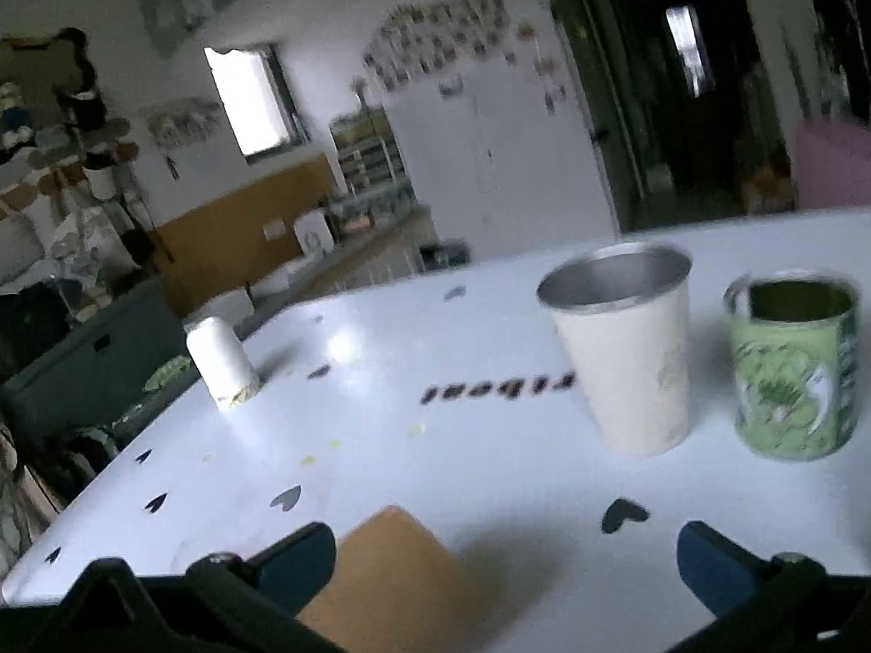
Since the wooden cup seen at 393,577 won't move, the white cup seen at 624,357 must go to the left in the image to meet it.
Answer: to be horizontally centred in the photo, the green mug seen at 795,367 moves left.
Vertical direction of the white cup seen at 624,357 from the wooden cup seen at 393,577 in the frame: up
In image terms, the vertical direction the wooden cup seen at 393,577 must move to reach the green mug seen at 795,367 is up.
